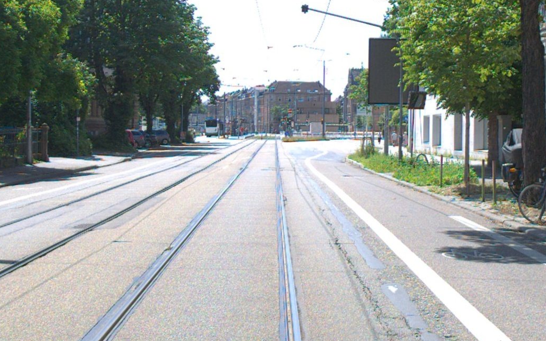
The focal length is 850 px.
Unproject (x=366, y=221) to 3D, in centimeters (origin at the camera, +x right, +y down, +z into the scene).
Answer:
(164, 86, 1504)

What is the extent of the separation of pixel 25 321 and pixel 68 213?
9578 millimetres

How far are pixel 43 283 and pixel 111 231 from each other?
4.47 metres

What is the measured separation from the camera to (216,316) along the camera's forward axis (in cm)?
713

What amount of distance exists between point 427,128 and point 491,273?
5440 cm

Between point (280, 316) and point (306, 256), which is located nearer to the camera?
point (280, 316)

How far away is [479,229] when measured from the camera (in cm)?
1422

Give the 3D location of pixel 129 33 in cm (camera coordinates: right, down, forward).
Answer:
(-971, -889, 5771)

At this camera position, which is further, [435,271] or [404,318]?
[435,271]

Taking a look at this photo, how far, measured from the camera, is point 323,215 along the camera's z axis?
52.5 ft

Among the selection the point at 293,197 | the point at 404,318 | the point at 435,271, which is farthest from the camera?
the point at 293,197

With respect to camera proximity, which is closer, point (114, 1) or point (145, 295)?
point (145, 295)

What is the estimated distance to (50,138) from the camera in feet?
155

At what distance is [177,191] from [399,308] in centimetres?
1539

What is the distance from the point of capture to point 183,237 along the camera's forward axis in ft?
41.7

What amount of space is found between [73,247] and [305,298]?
4.47m

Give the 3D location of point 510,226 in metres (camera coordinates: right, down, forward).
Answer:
(4.10, 0.93, 14.61)

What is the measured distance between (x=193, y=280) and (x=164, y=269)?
0.86 metres

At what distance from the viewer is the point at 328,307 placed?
25.0ft

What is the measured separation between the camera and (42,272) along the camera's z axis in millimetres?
9376

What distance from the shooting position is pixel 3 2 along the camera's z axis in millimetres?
29619

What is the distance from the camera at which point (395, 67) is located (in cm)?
4109

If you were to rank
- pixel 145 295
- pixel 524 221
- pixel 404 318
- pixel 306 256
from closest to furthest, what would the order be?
pixel 404 318, pixel 145 295, pixel 306 256, pixel 524 221
